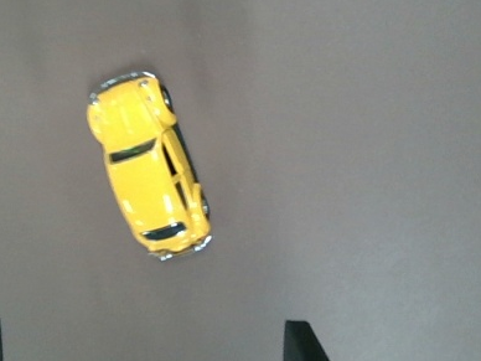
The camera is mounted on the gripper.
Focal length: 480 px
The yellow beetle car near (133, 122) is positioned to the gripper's left.
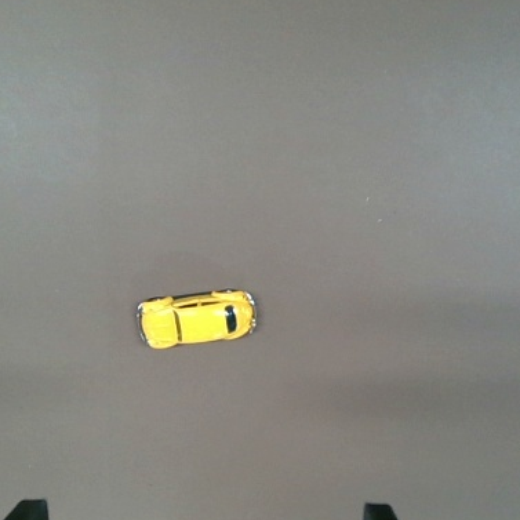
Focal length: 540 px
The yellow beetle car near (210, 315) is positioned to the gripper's left.
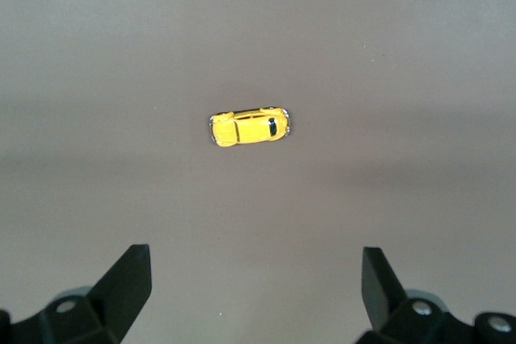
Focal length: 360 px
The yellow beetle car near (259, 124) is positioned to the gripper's left.
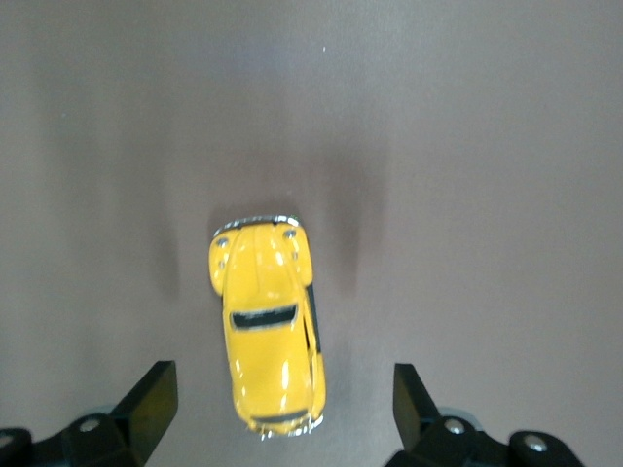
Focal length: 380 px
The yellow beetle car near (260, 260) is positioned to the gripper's left.
